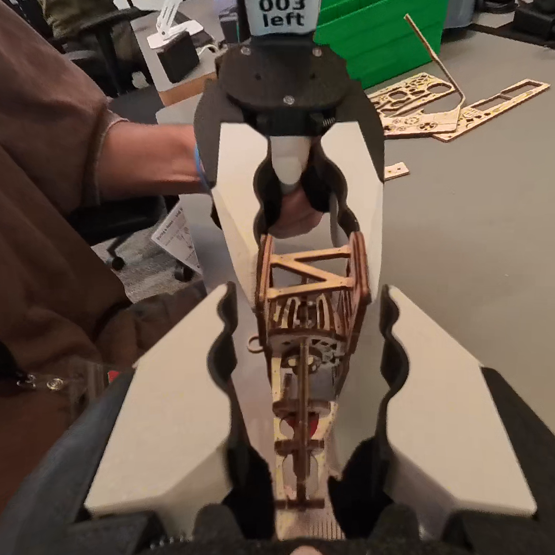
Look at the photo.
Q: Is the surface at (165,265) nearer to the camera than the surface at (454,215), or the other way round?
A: surface at (454,215)
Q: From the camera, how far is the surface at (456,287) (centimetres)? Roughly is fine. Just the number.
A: 28
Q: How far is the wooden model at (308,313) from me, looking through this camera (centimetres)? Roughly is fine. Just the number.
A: 15
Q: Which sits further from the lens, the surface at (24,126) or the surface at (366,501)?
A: surface at (24,126)
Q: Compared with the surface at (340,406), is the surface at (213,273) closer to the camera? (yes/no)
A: No
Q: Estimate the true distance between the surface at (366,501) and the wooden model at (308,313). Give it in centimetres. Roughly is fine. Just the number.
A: 12
